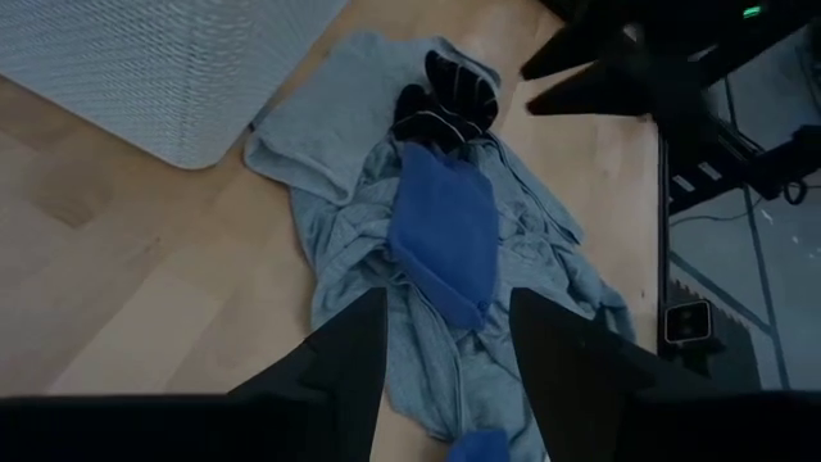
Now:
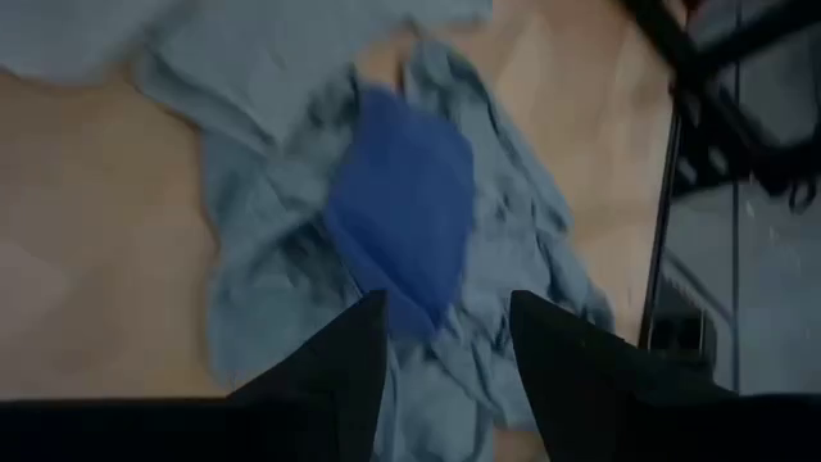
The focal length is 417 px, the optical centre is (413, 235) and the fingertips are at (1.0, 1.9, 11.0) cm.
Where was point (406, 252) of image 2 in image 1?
[452, 263]
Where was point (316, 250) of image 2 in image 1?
[383, 269]
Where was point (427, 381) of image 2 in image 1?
[480, 365]
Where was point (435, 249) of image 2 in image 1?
[473, 260]
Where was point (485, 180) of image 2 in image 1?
[504, 205]
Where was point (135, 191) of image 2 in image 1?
[252, 238]
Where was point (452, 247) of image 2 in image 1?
[486, 257]
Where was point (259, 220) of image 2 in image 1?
[343, 248]
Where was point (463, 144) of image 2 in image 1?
[483, 180]
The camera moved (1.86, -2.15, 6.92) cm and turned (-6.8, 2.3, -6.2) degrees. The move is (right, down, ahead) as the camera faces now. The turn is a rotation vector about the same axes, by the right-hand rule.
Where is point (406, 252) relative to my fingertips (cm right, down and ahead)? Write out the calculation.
Same point in image 1: (452, 263)
Lens distortion: small
Without the rotation = (452, 263) rotated by (6.8, -2.3, 6.2) degrees = (435, 217)
Parallax in y = 217 − 252 = -35 px
Pixels from centre = 217 − 235 = -18 px
Depth = (focal length × move down − pixels from centre × move ahead) ÷ parallax = (417 × (-2.15) − (-18) × 6.92) ÷ (-35) = (-896.55 − (-124.56)) ÷ (-35) = -771.99 ÷ (-35) = 22.1 cm
Right of the camera = (x − centre x) × depth ÷ focal length = (406 − 413) × 22.1 ÷ 417 = -0.4 cm
Down from the camera = (y − centre y) × depth ÷ focal length = (252 − 235) × 22.1 ÷ 417 = 0.9 cm
Offset = (right, down, depth) − fingertips = (-0.4, 0.9, 22.1) − (1.0, 1.9, 11.0) = (-1.4, -1.0, 11.1) cm
Between the fingers? no
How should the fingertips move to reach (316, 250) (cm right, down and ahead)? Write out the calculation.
Same point in image 1: (383, 269)
Lens distortion: small
Without the rotation = (383, 269) rotated by (6.8, -2.3, 6.2) degrees = (365, 215)
Parallax in x = 365 − 316 = 49 px
Pixels from centre = 365 − 413 = -48 px
Depth = (focal length × move right − pixels from centre × move ahead) ÷ parallax = (417 × 1.86 − (-48) × 6.92) ÷ 49 = (775.62 − (-332.16)) ÷ 49 = 1107.78 ÷ 49 = 22.6 cm
Right of the camera = (x − centre x) × depth ÷ focal length = (316 − 413) × 22.6 ÷ 417 = -5.3 cm
Down from the camera = (y − centre y) × depth ÷ focal length = (250 − 235) × 22.6 ÷ 417 = 0.8 cm
Offset = (right, down, depth) − fingertips = (-5.3, 0.8, 22.6) − (1.0, 1.9, 11.0) = (-6.3, -1.1, 11.6) cm
Between the fingers? no
